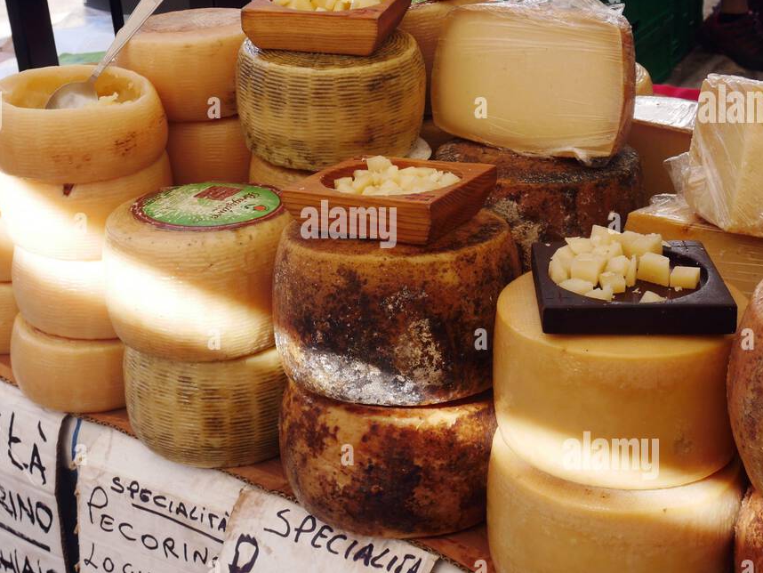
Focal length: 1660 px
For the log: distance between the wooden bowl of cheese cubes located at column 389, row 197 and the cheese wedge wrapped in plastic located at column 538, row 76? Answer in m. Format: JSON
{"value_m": 0.27}
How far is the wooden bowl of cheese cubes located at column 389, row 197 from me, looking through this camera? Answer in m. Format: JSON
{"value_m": 1.36}
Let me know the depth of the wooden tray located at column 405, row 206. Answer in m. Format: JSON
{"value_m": 1.35}
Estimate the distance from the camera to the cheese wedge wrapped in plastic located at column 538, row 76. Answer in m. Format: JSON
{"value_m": 1.55}
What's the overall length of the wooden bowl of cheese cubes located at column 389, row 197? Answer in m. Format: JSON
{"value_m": 0.17}
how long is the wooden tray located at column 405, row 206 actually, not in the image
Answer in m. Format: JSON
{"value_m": 0.17}
